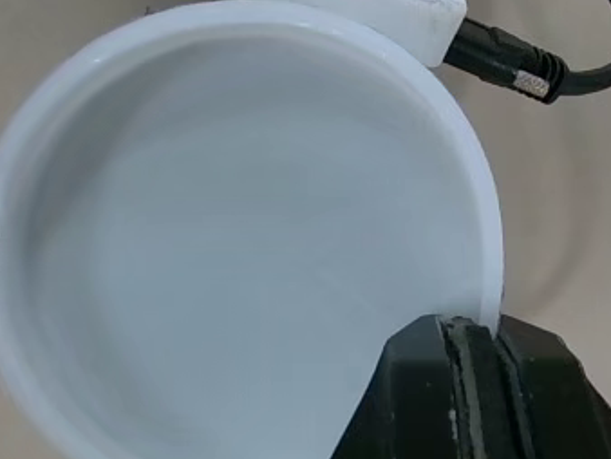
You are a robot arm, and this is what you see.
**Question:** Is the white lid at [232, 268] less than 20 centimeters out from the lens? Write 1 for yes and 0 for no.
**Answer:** 1

